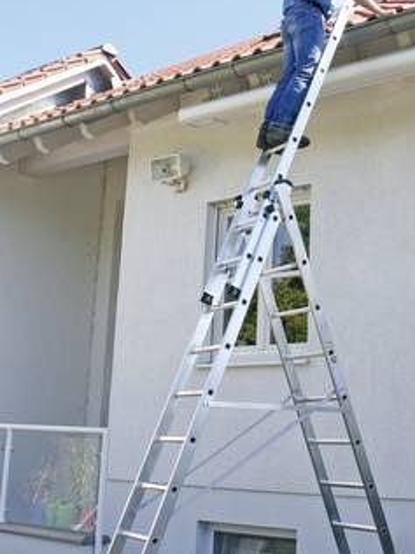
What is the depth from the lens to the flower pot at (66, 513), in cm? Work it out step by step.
Edges: (64, 501), (64, 529)
Actual size across the line of sight ≈ 20.5 cm
Size in the image = 529 − 501 = 28 px
Focal length ≈ 900 px
Distance = focal length × actual size ÷ size in the image = 900 × 20.5 ÷ 28 = 658.9 cm
